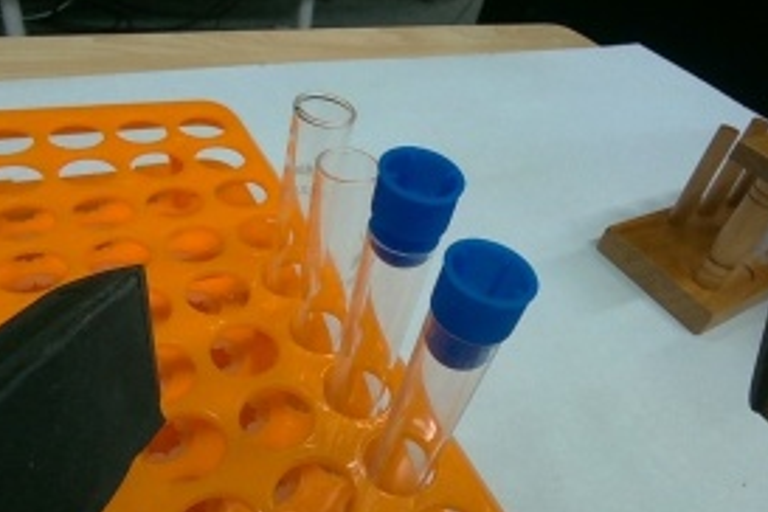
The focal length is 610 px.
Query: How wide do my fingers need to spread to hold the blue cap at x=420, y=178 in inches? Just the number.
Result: 0.6
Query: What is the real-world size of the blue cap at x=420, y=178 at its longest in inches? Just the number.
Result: 0.8
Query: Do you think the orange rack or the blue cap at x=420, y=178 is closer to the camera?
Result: blue cap
